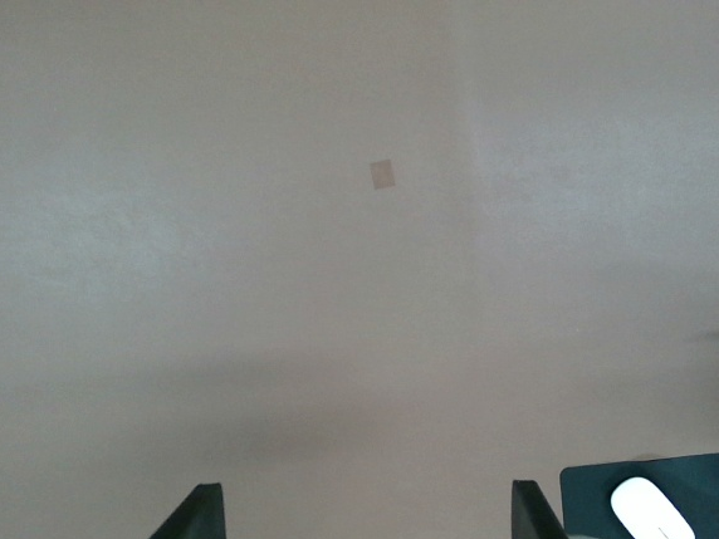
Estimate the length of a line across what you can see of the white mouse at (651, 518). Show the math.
True span ≈ 5.9 cm
Endpoints: (632, 536), (671, 502)
Span in pixels = √((671 - 632)² + (536 - 502)²) = 52 px
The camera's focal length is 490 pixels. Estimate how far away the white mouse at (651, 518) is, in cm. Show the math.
Depth = focal length · true span / span in pixels = 490 · 5.9 / 52 = 55.6 cm
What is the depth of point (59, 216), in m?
0.545
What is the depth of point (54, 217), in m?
0.545
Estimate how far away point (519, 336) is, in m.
0.551
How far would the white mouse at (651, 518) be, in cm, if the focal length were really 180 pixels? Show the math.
Depth = focal length · true span / span in pixels = 180 · 5.9 / 52 = 20.4 cm
